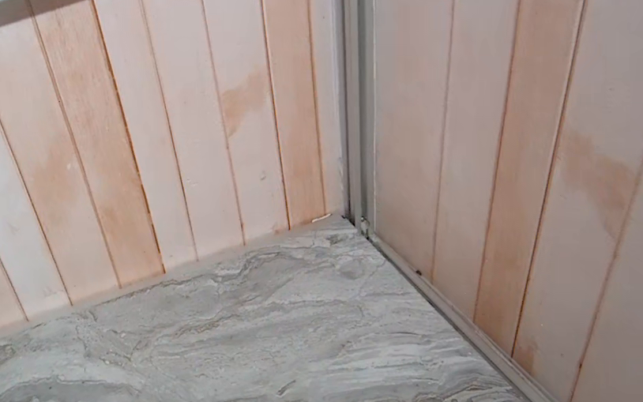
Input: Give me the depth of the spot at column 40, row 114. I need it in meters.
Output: 0.555 m.
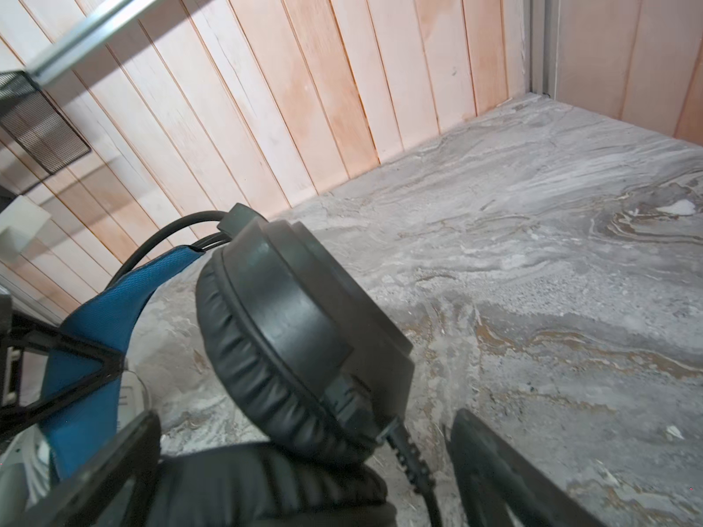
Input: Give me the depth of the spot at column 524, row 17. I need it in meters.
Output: 0.508 m.
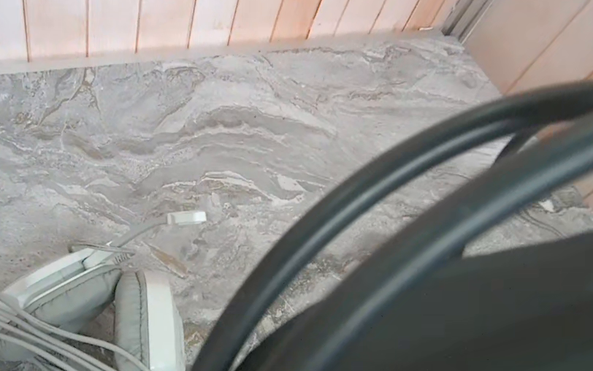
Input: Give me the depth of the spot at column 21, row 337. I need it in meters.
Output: 0.314 m.
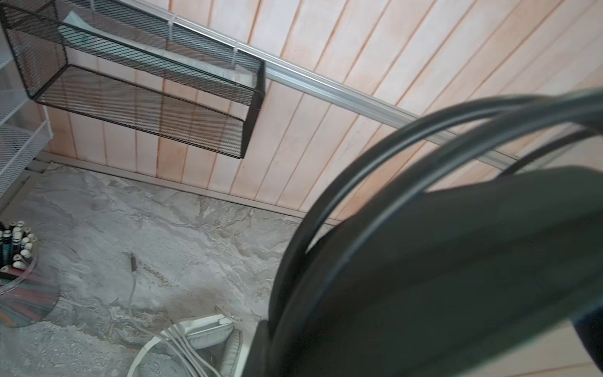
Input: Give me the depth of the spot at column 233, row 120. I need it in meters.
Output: 0.518 m.
